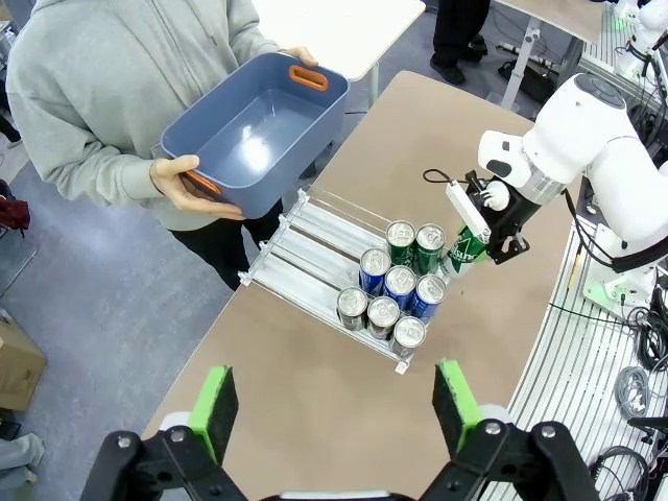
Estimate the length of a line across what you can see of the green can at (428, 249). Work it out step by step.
Physical span ≈ 4.5 cm
Opposite edges: (415, 248), (441, 251)
Span in pixels = sqrt((441 - 415)^2 + (251 - 248)^2) = 26 px
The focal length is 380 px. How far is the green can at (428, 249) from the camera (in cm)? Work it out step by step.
Depth = focal length * physical span / span in pixels = 380 * 4.5 / 26 = 65.8 cm
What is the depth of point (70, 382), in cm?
154.2
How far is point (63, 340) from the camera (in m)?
1.642
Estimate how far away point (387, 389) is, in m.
0.669
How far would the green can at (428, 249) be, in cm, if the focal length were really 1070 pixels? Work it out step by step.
Depth = focal length * physical span / span in pixels = 1070 * 4.5 / 26 = 185.2 cm
